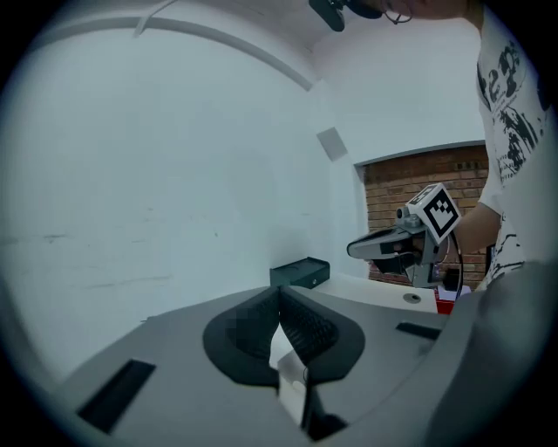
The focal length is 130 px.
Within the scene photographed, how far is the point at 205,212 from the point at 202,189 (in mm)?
80

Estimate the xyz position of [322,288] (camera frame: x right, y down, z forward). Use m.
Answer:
(0.184, 0.280, 0.517)

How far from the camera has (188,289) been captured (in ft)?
1.23

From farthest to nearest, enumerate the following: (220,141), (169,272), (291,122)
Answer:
1. (291,122)
2. (220,141)
3. (169,272)

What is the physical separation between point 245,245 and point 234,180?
0.26m

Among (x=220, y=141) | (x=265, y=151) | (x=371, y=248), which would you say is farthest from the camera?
(x=265, y=151)

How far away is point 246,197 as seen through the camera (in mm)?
517

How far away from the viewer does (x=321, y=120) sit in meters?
0.82

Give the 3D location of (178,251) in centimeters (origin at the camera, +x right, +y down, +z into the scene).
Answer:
(-32.8, 9.0, 36.3)

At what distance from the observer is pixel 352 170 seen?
2.898 feet

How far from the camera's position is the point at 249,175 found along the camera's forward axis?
52.8 cm

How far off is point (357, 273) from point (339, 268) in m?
0.15

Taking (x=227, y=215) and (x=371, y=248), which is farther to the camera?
(x=227, y=215)

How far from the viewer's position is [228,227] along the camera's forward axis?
1.547 ft

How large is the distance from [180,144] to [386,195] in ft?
4.26

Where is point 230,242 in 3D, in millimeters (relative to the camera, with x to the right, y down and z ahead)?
(-182, 71, 474)

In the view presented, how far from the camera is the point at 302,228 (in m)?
0.72

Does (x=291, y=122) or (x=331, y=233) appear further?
(x=331, y=233)

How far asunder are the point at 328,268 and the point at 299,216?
0.30 metres

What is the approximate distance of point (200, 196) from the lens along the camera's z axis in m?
0.41

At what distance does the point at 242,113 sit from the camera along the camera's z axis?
19.59 inches

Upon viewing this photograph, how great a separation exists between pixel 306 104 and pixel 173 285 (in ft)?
4.48

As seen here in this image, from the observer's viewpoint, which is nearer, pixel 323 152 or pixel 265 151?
pixel 265 151
